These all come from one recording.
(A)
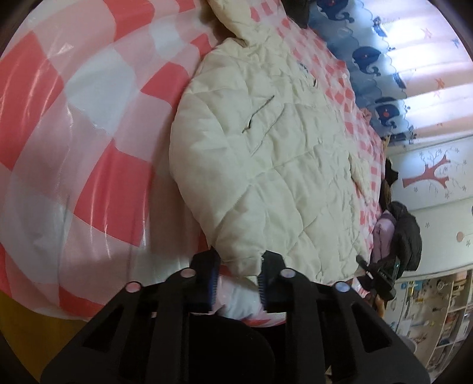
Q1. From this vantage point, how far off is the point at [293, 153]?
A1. 24.4 cm

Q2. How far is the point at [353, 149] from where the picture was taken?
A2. 64.4 cm

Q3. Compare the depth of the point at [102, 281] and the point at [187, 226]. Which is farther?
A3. The point at [187, 226]

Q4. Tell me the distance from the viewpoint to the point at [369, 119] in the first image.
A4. 113.2 cm

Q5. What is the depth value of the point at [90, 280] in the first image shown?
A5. 8.4 cm

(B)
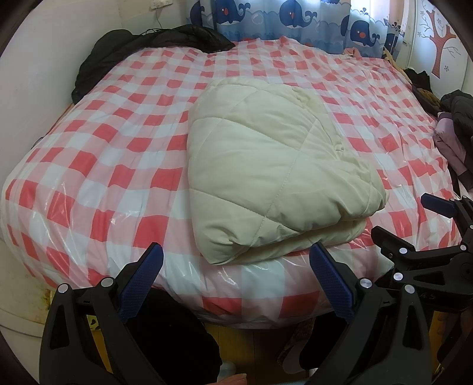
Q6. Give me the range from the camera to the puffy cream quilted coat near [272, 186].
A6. 15.2 cm

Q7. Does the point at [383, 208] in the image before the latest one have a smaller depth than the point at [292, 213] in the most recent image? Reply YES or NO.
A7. NO

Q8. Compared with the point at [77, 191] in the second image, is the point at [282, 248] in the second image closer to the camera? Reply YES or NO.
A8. YES

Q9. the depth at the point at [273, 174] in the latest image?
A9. 15.7 cm

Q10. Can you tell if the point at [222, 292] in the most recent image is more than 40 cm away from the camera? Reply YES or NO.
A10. NO

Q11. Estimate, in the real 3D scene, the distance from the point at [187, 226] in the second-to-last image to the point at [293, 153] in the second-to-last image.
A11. 18.0 cm

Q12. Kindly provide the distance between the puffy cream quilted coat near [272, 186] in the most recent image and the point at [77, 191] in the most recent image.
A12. 33.9 cm

